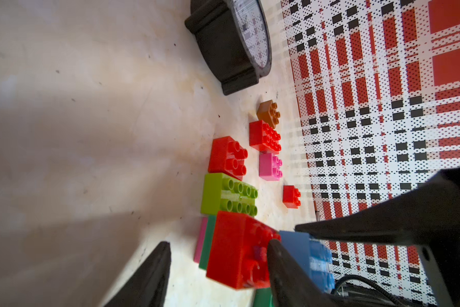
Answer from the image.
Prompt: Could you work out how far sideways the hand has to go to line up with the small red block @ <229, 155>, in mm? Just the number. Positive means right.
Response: 11

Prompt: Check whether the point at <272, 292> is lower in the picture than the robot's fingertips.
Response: Yes

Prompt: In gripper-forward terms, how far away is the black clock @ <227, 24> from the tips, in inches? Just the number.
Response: 4.6

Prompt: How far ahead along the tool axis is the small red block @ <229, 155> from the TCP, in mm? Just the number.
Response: 76

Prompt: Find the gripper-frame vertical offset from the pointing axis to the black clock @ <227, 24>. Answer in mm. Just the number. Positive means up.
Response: 112

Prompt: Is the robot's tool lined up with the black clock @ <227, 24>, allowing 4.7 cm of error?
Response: No

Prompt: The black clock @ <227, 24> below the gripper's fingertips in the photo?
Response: No

